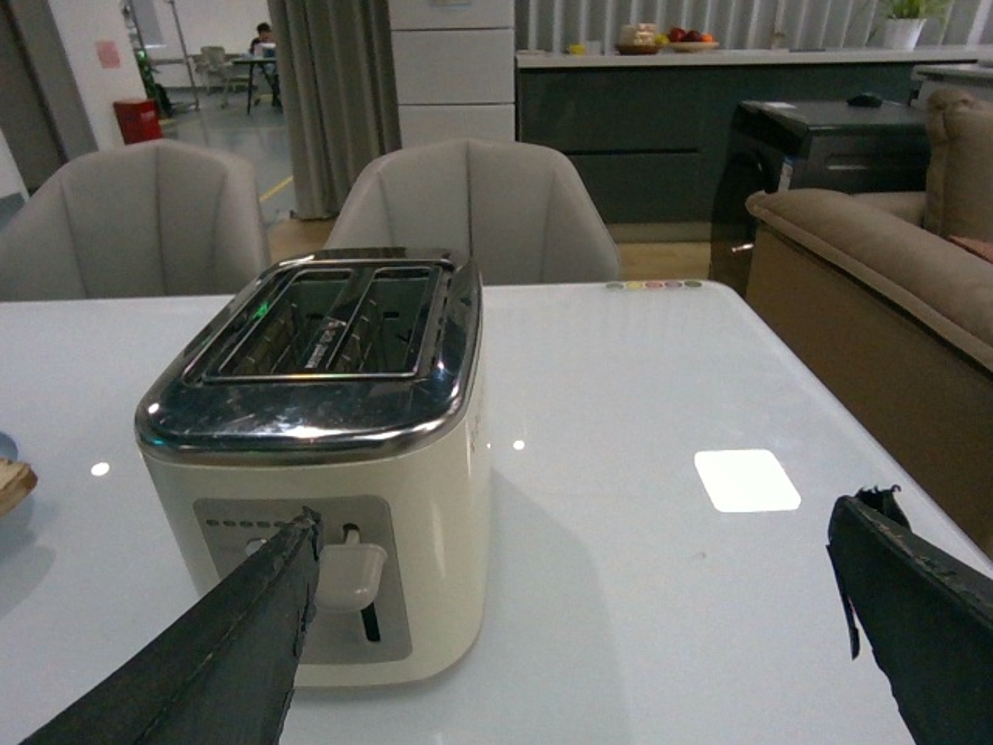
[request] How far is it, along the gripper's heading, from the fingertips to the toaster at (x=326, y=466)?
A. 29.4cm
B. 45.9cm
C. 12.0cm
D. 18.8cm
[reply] C. 12.0cm
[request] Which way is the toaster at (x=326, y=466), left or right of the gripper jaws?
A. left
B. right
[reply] A. left
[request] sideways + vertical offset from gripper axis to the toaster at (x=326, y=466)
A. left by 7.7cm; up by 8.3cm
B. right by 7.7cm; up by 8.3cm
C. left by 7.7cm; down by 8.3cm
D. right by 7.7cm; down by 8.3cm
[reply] C. left by 7.7cm; down by 8.3cm
